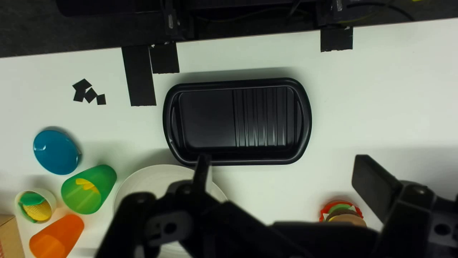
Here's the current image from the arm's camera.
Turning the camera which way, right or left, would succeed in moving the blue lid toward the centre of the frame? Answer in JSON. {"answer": "left"}
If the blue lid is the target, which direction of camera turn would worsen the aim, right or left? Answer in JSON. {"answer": "right"}
